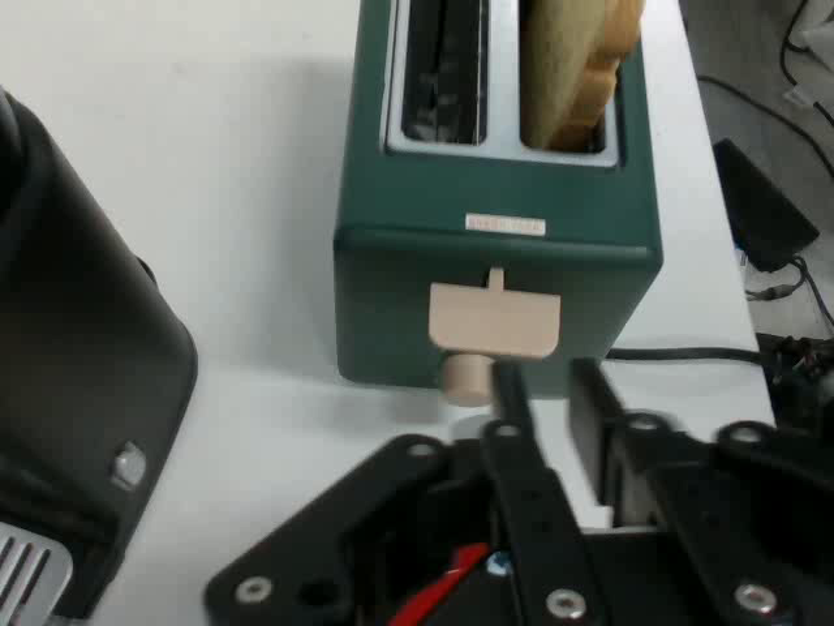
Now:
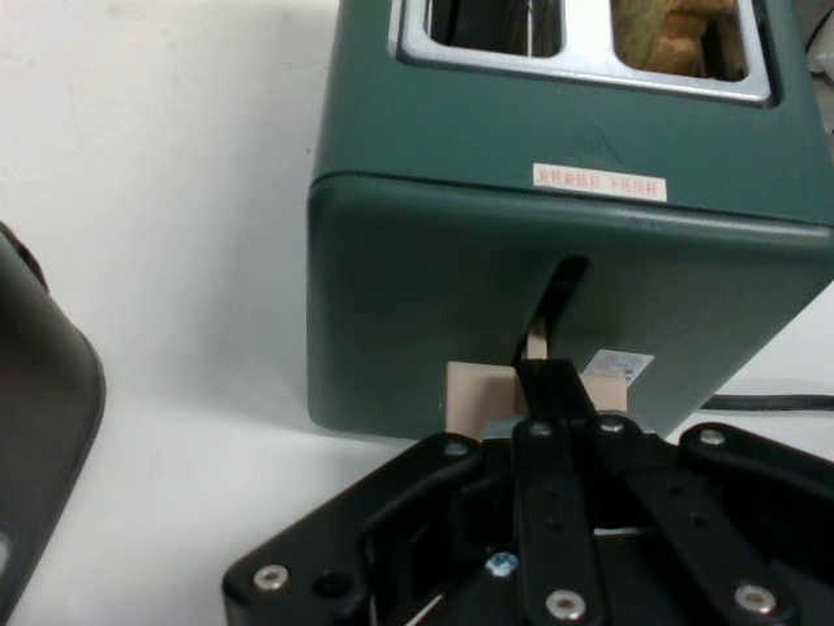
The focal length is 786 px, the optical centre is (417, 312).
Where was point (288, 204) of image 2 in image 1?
[319, 217]
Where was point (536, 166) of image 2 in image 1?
[467, 215]
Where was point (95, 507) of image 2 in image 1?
[197, 438]
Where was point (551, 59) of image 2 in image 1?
[479, 145]
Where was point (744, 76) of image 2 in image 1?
[603, 149]
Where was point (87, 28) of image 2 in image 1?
[160, 83]
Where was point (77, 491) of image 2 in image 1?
[183, 427]
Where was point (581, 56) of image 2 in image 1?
[498, 143]
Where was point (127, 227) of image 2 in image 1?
[202, 240]
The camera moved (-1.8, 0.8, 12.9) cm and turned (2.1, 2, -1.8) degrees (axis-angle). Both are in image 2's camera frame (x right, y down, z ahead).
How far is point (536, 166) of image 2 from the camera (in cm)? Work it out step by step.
Match in image 1: (467, 215)
Lens distortion: small
Without the rotation = (467, 215) rotated by (-2.1, -2, 1.8) degrees = (442, 245)
Parallax in x = 442 - 536 = -94 px
Pixels from centre = 442 - 417 = 25 px
Depth = (focal length * move right - pixels from centre * move ahead) / parallax = (786 * (-1.8) - 25 * 12.9) / (-94) = (-1414.8 - 322.5) / (-94) = -1737.3 / (-94) = 18.5 cm
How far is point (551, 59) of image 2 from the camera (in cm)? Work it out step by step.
Match in image 1: (479, 145)
Lens distortion: small
Without the rotation = (479, 145) rotated by (-2.1, -2, 1.8) degrees = (456, 177)
Parallax in y = 177 - 59 = 118 px
Pixels from centre = 177 - 312 = -135 px
Depth = (focal length * move down - pixels from centre * move ahead) / parallax = (786 * 0.8 - (-135) * 12.9) / 118 = (628.8 - (-1741.5)) / 118 = 2370.3 / 118 = 20.1 cm
